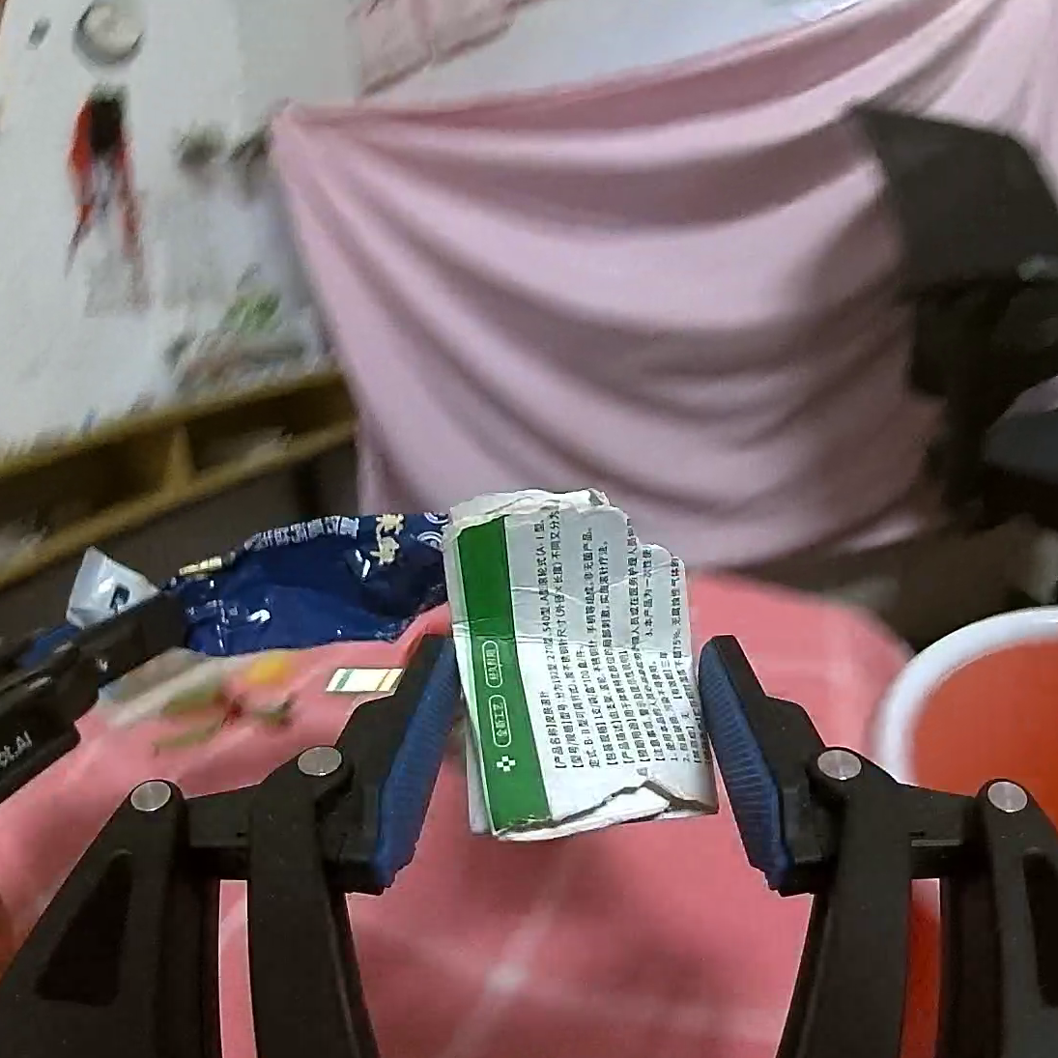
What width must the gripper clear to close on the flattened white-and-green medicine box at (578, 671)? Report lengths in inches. 1.7
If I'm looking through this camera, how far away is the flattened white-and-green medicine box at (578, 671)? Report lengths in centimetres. 10.5
